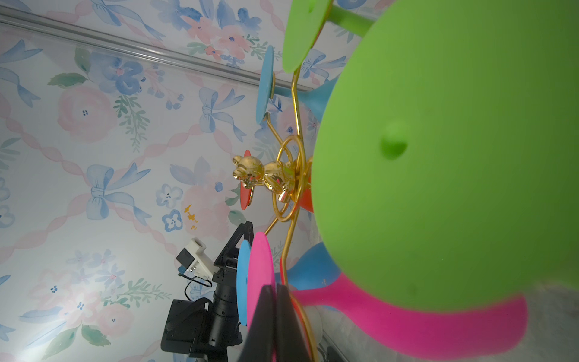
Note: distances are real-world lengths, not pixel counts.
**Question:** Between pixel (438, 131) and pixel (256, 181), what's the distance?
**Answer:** About 123 mm

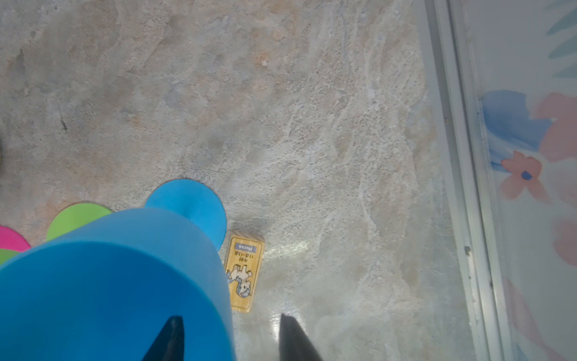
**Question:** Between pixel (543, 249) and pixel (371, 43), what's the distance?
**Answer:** About 237 mm

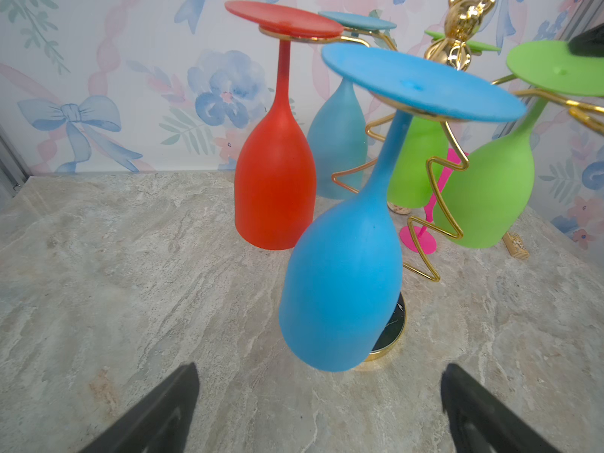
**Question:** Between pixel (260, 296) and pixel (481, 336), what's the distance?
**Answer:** About 338 mm

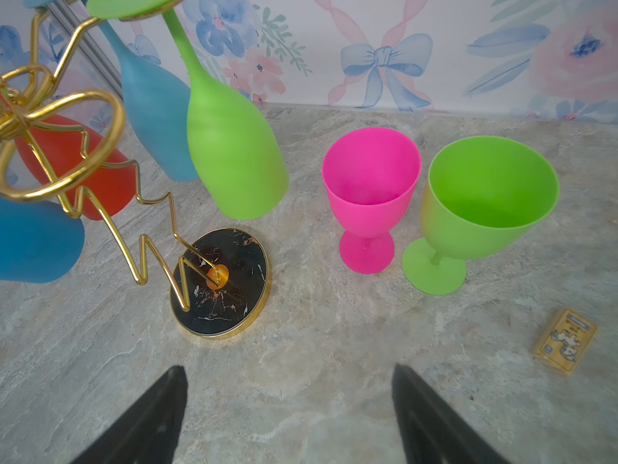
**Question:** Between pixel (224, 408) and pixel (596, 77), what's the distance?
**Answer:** About 642 mm

